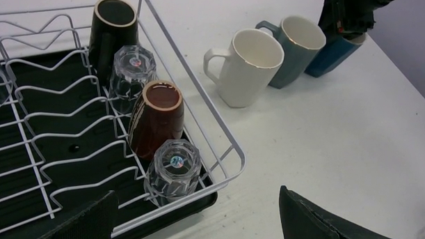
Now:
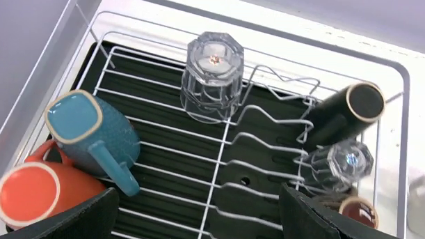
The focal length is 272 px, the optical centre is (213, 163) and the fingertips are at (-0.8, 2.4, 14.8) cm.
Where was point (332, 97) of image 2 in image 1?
[92, 29]
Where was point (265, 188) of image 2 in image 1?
[96, 145]
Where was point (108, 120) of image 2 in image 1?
out of view
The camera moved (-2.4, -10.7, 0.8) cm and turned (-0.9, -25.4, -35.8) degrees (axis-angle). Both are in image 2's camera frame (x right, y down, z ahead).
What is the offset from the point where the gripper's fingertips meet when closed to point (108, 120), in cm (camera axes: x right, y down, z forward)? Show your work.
In image 1: out of view, so can't triangulate
Estimated depth ≈ 26.4 cm
Right of the camera = (x - centre x) · depth / focal length = (108 - 213) · 26.4 / 272 = -10.2 cm
Down from the camera = (y - centre y) · depth / focal length = (120 - 163) · 26.4 / 272 = -4.2 cm
Offset = (right, down, depth) - fingertips = (-10.2, -4.2, 26.4) - (-0.8, 2.4, 14.8) = (-9.4, -6.6, 11.6) cm
Would the fingertips close on that exact spot? no
